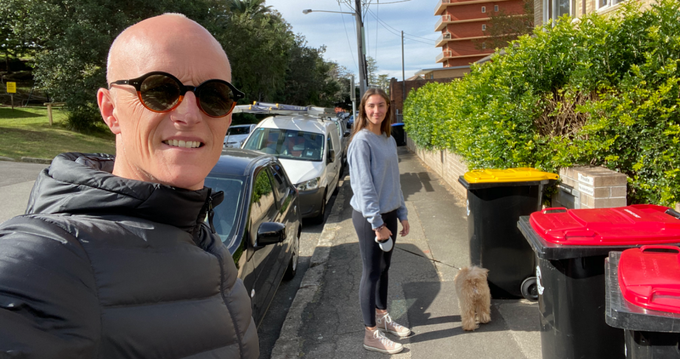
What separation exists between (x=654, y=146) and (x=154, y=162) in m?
4.21

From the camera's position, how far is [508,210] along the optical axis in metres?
4.14

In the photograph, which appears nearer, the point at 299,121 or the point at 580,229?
the point at 580,229

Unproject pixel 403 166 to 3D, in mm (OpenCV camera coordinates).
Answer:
(1972, -419, 14930)

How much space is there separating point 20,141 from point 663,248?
64.2ft

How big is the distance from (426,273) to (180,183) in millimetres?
4486

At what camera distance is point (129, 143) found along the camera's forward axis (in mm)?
1144

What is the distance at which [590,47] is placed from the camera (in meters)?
4.47

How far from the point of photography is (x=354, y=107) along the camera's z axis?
73.2ft

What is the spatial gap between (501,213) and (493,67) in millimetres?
2247

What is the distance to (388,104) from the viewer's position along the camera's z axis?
3719 mm

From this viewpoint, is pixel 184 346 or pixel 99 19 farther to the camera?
pixel 99 19

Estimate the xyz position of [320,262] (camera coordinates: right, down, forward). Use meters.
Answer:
(-0.25, 1.04, 6.04)

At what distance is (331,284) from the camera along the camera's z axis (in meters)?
5.26

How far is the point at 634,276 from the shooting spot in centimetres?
205

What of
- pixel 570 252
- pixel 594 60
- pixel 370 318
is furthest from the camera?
pixel 594 60

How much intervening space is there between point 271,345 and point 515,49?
161 inches

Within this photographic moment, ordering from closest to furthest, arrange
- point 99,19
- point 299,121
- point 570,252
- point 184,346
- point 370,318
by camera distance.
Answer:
point 184,346 → point 570,252 → point 370,318 → point 299,121 → point 99,19

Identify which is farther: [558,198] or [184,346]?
[558,198]

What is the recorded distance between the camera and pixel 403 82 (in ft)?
128

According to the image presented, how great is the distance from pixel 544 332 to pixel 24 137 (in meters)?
20.0

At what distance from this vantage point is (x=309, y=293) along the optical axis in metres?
5.03

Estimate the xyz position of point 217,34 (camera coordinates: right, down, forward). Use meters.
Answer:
(-6.37, -7.56, 24.83)
